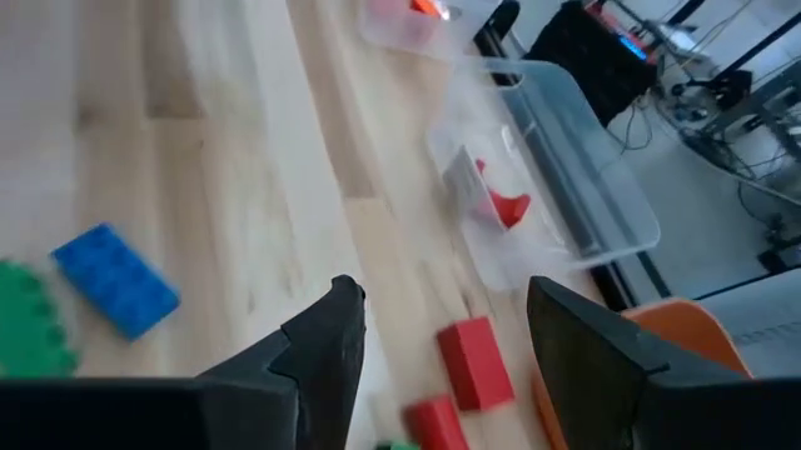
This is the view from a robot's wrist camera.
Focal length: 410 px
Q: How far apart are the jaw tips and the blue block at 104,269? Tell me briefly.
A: roughly 21.7 centimetres
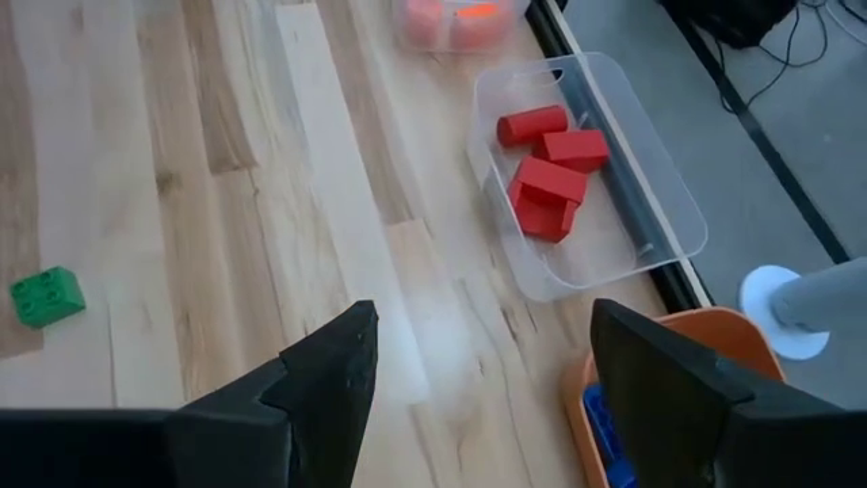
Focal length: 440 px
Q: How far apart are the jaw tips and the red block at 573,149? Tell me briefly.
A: roughly 33.4 centimetres
